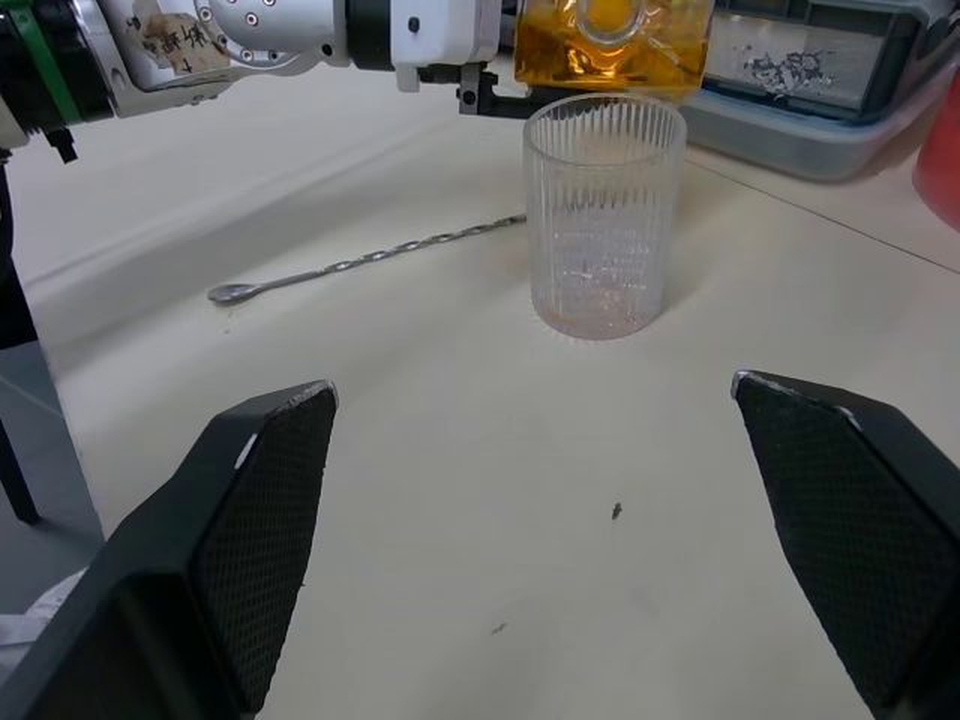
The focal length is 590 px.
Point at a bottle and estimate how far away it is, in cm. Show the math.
Location: (614, 42)
Edges: (515, 49), (707, 49)
Span in the image = 707 − 515 = 192 px
True span ≈ 8.5 cm
Distance from the camera = focal length × true span / span in the image = 590 × 8.5 / 192 = 26.1 cm
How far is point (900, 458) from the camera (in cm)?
6.7
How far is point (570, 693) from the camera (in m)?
0.177
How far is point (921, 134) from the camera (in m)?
0.377
